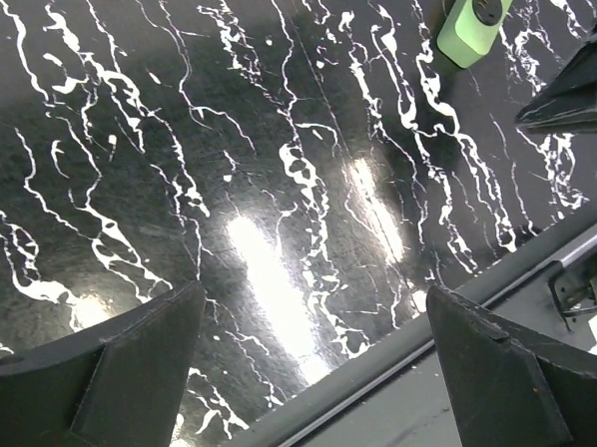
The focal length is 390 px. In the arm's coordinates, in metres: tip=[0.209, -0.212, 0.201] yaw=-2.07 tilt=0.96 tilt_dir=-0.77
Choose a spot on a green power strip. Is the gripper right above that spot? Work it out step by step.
Green power strip: at (469, 32)
Spot straight below the gripper: (238, 274)
Offset right in the image: about 0.211 m
Offset up in the image: about 0.236 m
Image right, in the arm's axes = (cos(yaw), sin(yaw)) = (cos(-2.07), sin(-2.07)) = (-0.479, -0.878)
Image up, in the arm's axes = (-sin(yaw), cos(yaw)) = (0.878, -0.479)
Move = offset right * image right + offset up * image up = 0.211 * (-0.479, -0.878) + 0.236 * (0.878, -0.479) = (0.106, -0.298) m
New position = tip + move = (0.209, -0.212) + (0.106, -0.298) = (0.315, -0.510) m
Length of the move = sqrt(0.106^2 + (-0.298)^2) = 0.316 m
Lined up (within 0.02 m)? 0.316 >= 0.02, so no
